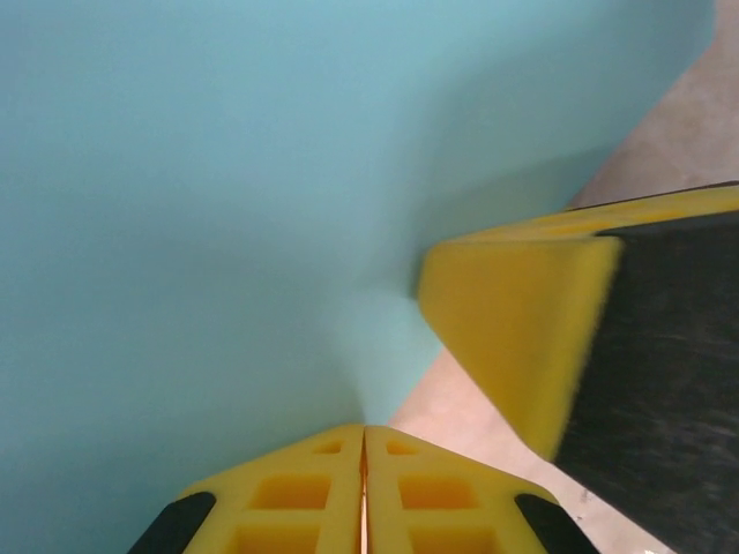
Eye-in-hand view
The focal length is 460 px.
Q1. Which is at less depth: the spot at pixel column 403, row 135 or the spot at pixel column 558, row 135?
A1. the spot at pixel column 403, row 135

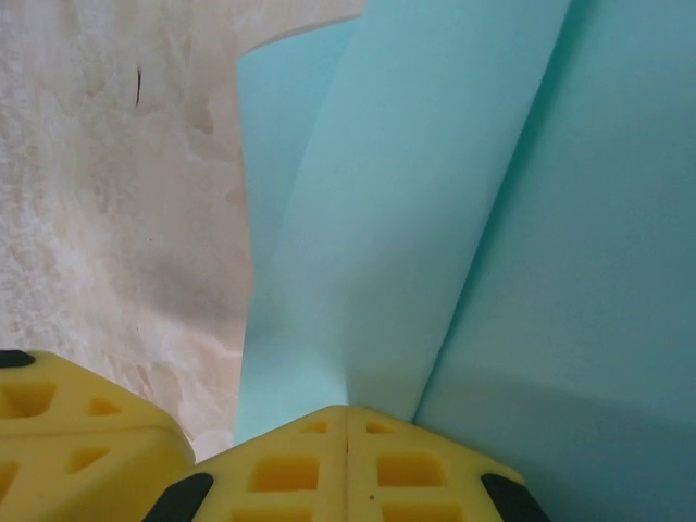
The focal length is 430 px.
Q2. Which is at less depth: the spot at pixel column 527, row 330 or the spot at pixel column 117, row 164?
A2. the spot at pixel column 527, row 330

